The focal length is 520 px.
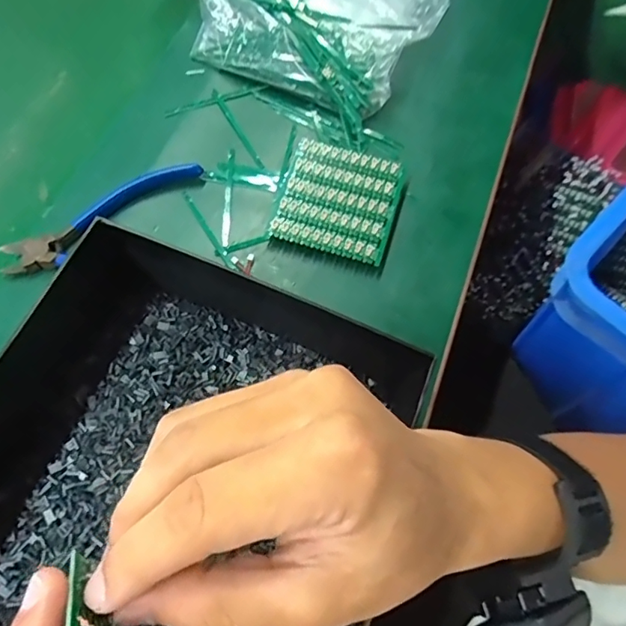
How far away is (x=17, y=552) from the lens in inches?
9.58

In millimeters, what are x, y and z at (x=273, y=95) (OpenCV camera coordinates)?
(-32, -178, 426)

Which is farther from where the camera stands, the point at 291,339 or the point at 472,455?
the point at 291,339

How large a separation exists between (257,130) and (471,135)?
17.3 centimetres

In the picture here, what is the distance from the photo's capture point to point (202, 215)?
37.9cm

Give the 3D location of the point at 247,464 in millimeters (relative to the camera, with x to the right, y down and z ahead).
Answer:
(-17, 39, 134)

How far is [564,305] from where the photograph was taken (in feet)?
1.463

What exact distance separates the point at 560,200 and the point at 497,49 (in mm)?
286

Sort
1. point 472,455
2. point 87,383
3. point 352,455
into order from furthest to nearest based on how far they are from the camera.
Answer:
1. point 87,383
2. point 472,455
3. point 352,455

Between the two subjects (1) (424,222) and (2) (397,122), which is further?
(2) (397,122)

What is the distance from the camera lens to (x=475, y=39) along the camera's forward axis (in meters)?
0.459

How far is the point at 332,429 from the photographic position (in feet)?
0.444

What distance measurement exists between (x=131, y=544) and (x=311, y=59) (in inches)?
15.04

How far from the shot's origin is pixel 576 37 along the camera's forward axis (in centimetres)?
80.5

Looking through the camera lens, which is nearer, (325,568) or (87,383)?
(325,568)

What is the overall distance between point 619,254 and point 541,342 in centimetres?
22.8

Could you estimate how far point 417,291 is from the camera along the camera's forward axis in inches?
14.13

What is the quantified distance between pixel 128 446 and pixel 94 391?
0.118ft

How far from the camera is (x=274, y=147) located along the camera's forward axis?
0.407m

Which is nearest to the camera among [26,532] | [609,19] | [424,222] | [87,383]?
[26,532]

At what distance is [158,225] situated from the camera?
370 millimetres

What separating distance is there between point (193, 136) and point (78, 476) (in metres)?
0.266

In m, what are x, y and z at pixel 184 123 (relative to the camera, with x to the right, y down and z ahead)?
(-0.102, -0.150, 0.412)
